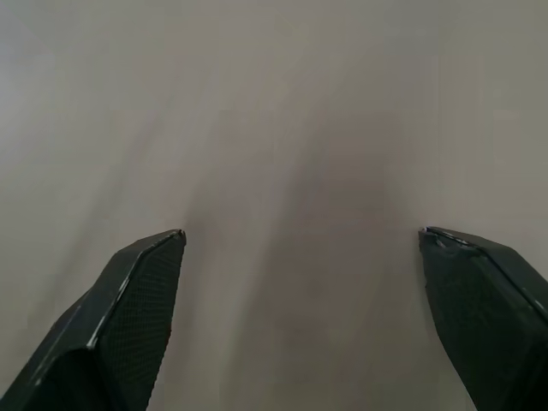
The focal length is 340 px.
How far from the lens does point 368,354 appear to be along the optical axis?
89 millimetres

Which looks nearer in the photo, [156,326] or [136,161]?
[156,326]

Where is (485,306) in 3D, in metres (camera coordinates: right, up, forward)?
(0.043, -0.020, 0.067)

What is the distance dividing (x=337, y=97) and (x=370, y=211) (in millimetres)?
49

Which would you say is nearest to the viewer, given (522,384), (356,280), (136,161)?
(522,384)

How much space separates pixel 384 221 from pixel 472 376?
0.048 meters

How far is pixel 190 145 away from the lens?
0.132 meters

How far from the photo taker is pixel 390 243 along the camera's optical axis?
0.103 meters

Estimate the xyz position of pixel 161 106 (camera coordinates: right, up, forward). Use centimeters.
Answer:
(-4.6, 4.2, 14.2)

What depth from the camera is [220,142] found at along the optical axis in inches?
5.12

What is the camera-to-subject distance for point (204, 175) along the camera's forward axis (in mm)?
125

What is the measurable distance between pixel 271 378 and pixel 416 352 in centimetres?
3.9

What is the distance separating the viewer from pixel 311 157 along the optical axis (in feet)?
0.396

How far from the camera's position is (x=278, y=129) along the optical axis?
0.128 m

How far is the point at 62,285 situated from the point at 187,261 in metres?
0.046

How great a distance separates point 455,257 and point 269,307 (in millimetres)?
52

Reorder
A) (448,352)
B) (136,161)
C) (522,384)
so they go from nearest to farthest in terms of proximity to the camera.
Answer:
1. (522,384)
2. (448,352)
3. (136,161)

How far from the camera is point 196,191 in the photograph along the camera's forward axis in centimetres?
12.2

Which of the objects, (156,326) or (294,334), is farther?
(294,334)

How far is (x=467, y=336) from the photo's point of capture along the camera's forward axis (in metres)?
0.073

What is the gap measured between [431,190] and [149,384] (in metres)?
0.097

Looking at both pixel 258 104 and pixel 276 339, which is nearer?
pixel 276 339

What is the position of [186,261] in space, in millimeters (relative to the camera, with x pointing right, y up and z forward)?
(-28, -18, 111)
